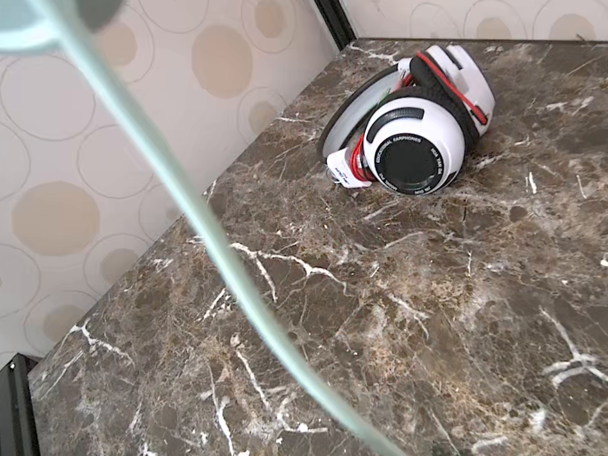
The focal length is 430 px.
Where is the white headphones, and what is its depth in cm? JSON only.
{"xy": [423, 108], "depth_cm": 38.3}
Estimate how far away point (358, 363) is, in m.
0.366
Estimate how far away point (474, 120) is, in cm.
41.2
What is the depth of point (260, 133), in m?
0.786
